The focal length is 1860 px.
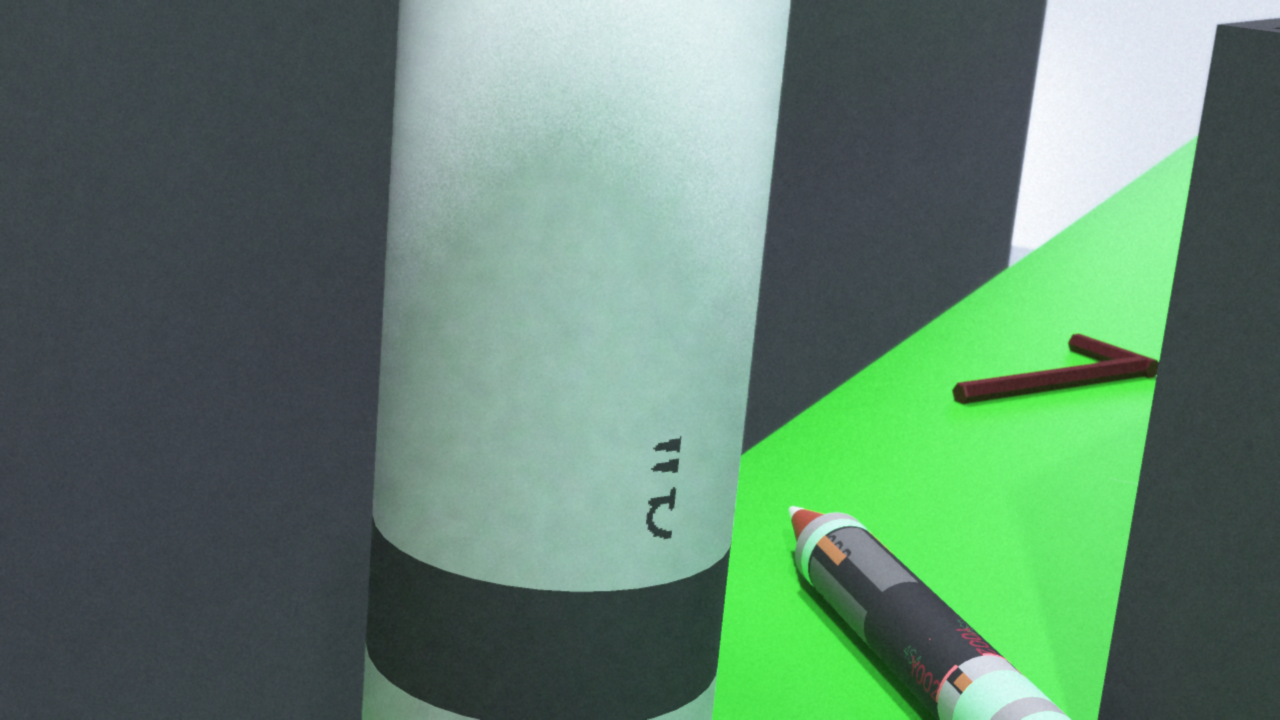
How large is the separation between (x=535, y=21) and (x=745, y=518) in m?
0.19

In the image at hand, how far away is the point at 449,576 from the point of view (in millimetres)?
253

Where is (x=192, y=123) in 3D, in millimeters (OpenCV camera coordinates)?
(-106, -56, 440)

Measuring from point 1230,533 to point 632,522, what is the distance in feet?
0.30

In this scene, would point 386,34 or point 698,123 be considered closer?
point 698,123

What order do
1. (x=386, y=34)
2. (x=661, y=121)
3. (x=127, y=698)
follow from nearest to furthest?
(x=661, y=121) < (x=127, y=698) < (x=386, y=34)

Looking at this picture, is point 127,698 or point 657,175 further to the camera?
point 127,698

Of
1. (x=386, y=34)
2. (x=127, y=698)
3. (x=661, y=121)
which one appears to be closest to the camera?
(x=661, y=121)

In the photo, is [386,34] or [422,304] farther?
[386,34]

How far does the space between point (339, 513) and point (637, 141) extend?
0.32 meters

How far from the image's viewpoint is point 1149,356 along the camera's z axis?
562 mm

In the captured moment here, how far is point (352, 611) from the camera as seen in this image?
1.820ft

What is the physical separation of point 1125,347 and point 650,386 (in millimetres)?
357

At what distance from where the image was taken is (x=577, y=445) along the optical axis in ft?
0.80

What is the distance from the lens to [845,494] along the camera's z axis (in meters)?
0.42

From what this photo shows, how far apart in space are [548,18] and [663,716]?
100mm

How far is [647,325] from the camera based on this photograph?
24.2 centimetres

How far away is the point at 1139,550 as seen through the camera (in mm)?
284

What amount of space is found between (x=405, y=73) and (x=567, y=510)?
62mm

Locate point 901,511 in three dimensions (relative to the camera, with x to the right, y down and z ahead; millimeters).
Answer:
(58, 33, 410)

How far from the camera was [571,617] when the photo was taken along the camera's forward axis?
251 mm

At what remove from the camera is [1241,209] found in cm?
26.6

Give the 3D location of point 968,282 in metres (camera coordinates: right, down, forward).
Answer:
(0.212, -0.050, 1.198)
